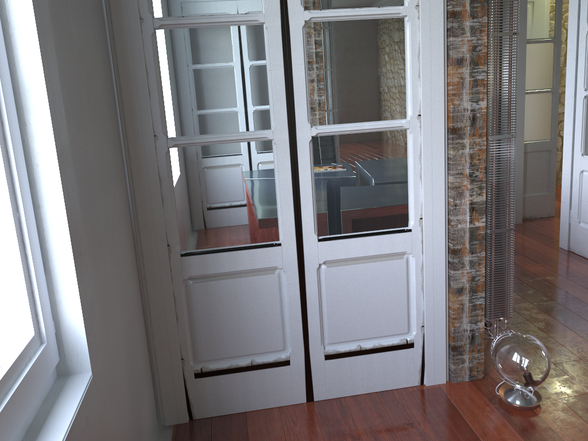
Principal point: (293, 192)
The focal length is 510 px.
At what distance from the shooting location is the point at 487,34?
199cm

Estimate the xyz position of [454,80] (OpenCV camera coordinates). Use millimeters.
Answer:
(632, -439, 2003)

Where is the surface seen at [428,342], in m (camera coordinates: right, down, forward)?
(0.59, 0.66, 2.22)

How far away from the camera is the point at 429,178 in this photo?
2078 mm

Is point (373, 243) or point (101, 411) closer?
point (101, 411)

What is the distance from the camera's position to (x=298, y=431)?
2.02 metres

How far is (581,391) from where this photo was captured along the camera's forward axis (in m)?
2.15

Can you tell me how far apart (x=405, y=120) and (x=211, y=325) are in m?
1.15

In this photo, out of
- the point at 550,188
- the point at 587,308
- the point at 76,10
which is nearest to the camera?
the point at 76,10

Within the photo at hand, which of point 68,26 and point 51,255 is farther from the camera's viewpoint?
point 68,26

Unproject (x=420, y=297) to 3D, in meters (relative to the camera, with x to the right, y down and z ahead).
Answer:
(0.54, 0.45, 2.19)

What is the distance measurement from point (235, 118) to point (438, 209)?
0.91 meters

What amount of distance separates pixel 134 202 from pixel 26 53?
0.90 metres

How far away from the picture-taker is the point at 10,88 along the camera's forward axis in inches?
42.7

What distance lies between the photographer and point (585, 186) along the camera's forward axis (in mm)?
3606

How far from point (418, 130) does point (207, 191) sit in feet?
2.87

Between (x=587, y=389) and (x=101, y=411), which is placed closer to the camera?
(x=101, y=411)

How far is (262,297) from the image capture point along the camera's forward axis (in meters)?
2.09

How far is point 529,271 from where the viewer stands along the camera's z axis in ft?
11.4

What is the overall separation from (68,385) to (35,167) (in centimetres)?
52

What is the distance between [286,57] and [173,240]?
2.70ft

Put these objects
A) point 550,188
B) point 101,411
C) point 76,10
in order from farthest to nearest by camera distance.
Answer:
point 550,188 → point 76,10 → point 101,411

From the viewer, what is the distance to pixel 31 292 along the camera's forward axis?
113 centimetres
